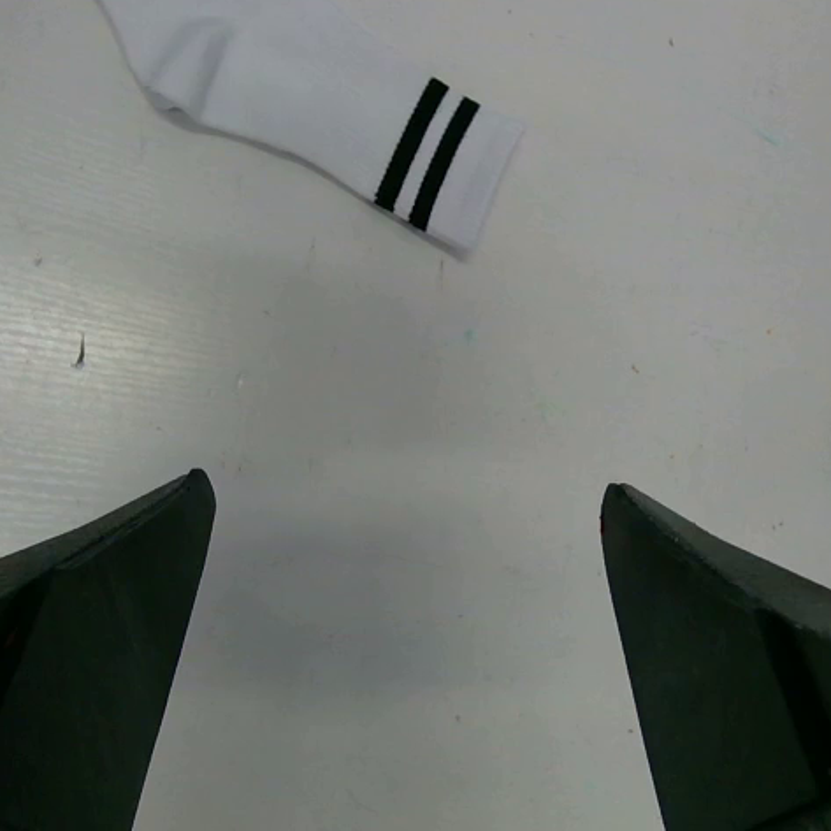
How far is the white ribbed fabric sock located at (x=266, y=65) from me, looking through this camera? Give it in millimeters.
Its depth is about 299 millimeters.
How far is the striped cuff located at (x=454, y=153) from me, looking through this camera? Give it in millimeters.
Its depth is about 330 millimeters.
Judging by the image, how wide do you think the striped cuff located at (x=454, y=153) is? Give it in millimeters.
Maybe 51 millimeters.
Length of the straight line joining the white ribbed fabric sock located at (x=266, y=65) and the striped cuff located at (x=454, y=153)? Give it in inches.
Around 3.7 inches.
